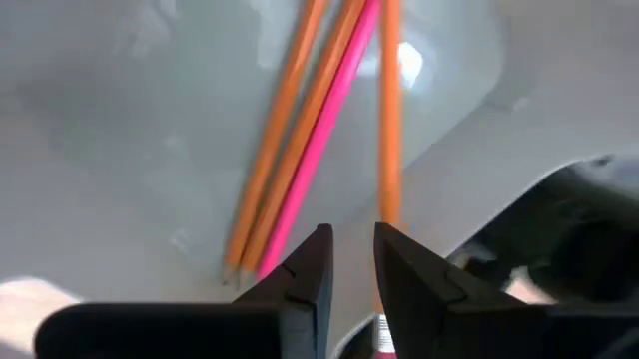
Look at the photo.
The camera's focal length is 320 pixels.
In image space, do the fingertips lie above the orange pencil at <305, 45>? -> nope
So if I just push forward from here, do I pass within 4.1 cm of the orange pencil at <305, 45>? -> nope
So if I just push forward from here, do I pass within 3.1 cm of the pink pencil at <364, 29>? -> nope
